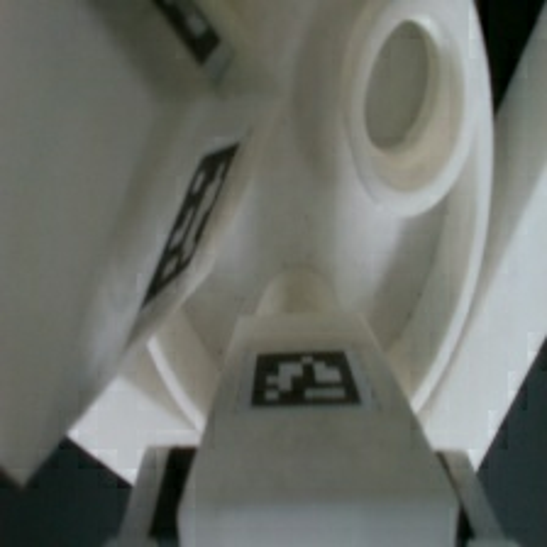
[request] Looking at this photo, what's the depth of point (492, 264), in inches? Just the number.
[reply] 4.3
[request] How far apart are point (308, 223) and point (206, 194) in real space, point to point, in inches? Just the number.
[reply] 2.3
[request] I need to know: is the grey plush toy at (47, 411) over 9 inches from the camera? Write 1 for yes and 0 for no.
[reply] not in frame
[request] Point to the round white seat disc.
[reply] (452, 233)
